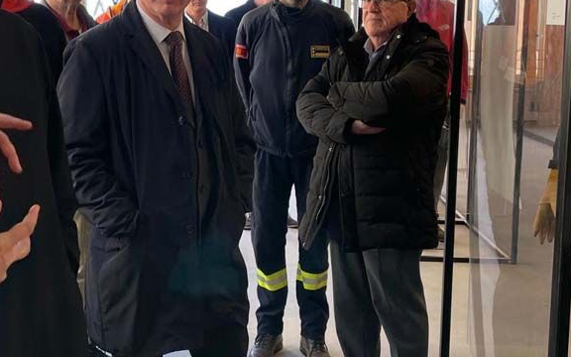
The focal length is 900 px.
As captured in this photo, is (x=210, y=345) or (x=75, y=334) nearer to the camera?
(x=75, y=334)

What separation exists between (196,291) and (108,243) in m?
0.25

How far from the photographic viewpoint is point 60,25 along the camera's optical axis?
3387 millimetres

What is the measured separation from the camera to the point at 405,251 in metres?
2.99

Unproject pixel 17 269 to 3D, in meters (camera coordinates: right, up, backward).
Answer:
(-0.53, -0.18, -1.72)

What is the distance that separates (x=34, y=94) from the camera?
181 centimetres

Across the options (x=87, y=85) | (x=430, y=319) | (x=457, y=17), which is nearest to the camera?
(x=87, y=85)

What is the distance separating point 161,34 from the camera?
7.59ft

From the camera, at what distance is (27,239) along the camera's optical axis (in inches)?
46.0

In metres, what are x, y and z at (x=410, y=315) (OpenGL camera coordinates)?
(0.42, -0.46, -3.04)

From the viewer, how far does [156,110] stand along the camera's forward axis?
223 centimetres

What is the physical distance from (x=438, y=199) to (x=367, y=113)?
3.62 metres

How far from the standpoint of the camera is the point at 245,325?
2430 millimetres

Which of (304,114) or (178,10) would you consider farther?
(304,114)

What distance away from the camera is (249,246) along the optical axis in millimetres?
5810

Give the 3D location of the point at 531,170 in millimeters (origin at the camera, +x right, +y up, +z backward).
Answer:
(706, 23, -2661)

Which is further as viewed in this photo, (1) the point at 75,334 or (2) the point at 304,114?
(2) the point at 304,114

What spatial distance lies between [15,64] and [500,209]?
1.62 m

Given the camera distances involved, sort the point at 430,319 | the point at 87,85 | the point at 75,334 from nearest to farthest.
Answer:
the point at 75,334 → the point at 87,85 → the point at 430,319

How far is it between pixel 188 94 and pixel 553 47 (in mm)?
975

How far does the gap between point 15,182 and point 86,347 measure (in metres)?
0.41

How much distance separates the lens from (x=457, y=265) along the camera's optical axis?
5.32m

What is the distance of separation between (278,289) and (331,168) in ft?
2.99
